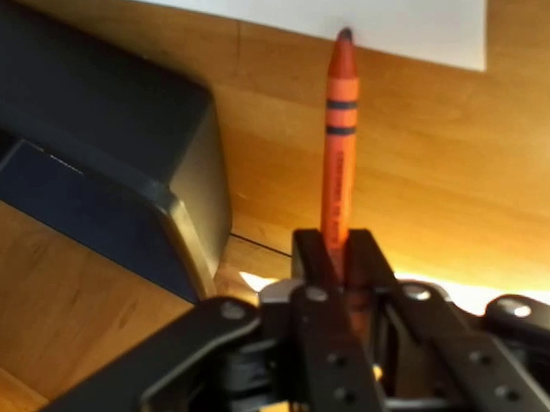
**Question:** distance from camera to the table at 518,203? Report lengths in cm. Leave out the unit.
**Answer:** 19

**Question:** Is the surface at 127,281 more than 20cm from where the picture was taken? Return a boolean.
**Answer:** True

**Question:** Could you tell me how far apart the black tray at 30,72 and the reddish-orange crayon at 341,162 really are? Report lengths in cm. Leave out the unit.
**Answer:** 12

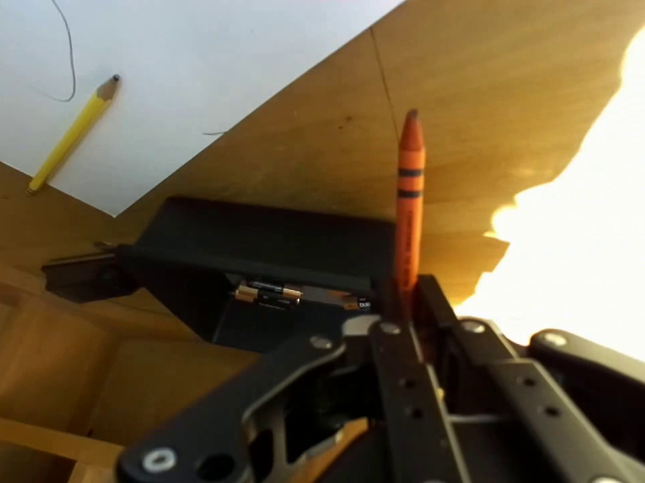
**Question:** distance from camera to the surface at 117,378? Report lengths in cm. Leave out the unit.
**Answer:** 63

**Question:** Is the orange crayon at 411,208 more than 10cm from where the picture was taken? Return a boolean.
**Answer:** True

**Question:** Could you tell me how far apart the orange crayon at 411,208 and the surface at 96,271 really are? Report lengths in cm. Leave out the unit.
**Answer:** 36

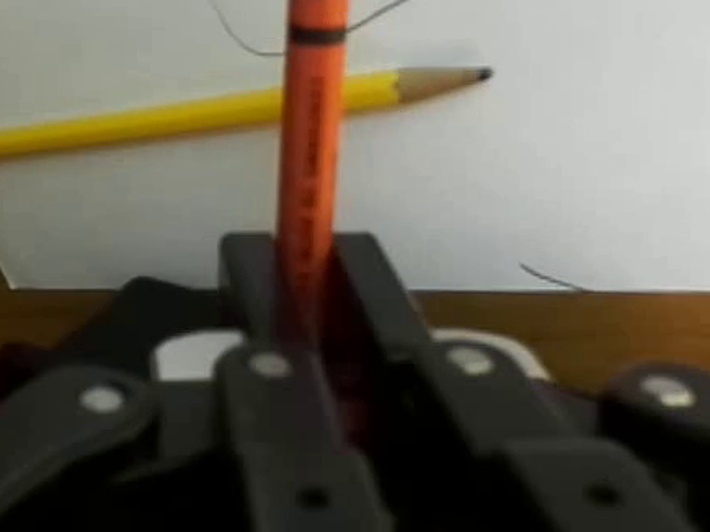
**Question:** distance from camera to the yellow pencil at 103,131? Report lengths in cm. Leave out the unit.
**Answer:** 27

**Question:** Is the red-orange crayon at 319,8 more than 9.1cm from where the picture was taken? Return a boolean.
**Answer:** True

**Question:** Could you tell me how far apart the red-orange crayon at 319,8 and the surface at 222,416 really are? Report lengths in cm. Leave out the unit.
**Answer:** 5

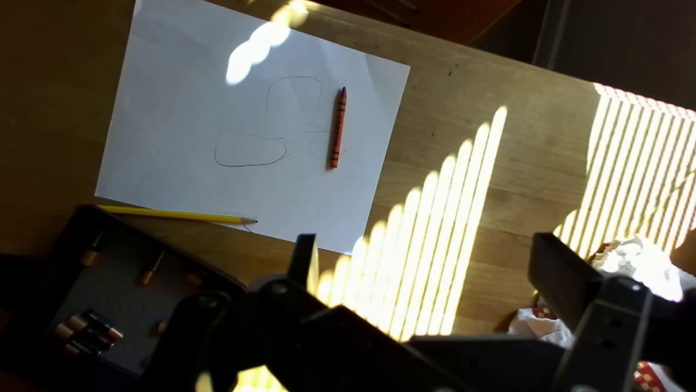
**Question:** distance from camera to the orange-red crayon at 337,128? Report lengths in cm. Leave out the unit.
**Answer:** 43

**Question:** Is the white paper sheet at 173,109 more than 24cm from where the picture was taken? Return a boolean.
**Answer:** True

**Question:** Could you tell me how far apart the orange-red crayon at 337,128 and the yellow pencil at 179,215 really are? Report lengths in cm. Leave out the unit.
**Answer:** 19

